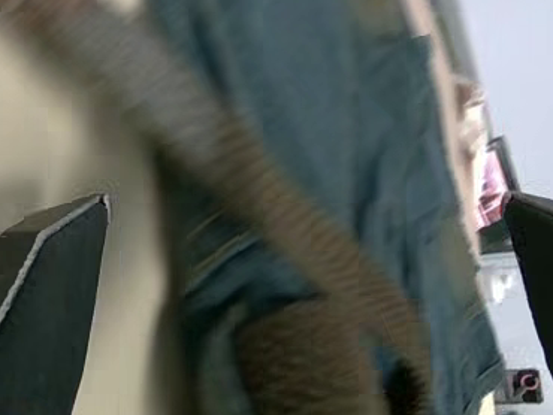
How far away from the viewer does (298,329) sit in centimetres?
14.3

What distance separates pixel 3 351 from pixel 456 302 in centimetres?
48.0

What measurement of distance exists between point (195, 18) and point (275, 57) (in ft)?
0.20

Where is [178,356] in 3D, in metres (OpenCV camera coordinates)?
(-0.026, 0.039, 0.156)

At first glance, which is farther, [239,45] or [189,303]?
[239,45]

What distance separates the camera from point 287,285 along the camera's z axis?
147mm

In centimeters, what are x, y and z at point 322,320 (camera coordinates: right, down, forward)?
(1.1, 2.7, 14.3)

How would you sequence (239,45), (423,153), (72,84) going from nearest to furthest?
(72,84)
(239,45)
(423,153)

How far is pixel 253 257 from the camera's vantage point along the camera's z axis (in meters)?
0.15

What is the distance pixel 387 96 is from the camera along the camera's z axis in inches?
14.96

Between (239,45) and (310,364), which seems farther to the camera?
(239,45)

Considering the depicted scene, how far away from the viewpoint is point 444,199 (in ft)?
1.55

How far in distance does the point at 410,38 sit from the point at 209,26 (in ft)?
0.92

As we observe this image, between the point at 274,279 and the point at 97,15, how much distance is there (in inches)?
3.00

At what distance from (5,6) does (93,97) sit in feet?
0.09

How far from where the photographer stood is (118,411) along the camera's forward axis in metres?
0.14

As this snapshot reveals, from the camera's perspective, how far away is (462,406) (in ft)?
1.60

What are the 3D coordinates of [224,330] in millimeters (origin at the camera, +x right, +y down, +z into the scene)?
(-13, 30, 147)

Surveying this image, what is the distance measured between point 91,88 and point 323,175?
0.14 meters

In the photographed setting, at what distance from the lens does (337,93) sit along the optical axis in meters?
0.30

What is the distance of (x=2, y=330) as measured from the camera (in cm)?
6.3

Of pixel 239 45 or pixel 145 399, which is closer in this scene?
pixel 145 399

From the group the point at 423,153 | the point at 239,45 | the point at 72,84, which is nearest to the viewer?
the point at 72,84
